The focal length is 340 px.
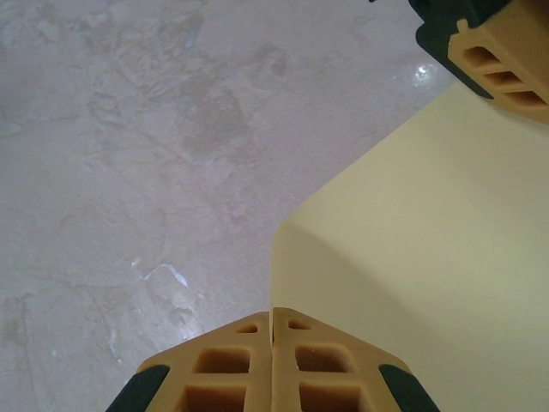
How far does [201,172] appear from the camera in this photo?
0.636 feet

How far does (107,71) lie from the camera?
263 millimetres

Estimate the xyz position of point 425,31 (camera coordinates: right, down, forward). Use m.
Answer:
(0.050, -0.056, 0.108)

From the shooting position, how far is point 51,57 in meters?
0.30

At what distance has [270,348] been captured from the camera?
7.0 cm

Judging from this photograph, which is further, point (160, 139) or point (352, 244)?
point (160, 139)

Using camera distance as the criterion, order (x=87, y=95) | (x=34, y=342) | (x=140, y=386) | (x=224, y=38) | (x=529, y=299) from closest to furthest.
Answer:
(x=140, y=386), (x=529, y=299), (x=34, y=342), (x=224, y=38), (x=87, y=95)

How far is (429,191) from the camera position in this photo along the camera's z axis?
0.484ft

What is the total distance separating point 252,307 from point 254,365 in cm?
9.1

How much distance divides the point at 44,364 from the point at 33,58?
0.894 feet

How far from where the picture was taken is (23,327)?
188 mm

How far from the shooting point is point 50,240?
0.684 feet

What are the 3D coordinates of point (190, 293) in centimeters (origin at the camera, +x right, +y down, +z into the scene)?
(-4.0, 4.4, 16.5)

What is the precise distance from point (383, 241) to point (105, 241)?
0.500 ft

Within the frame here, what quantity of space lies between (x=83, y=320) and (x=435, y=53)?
0.20 meters

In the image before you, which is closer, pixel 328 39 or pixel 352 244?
pixel 352 244

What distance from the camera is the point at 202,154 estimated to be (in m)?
0.20
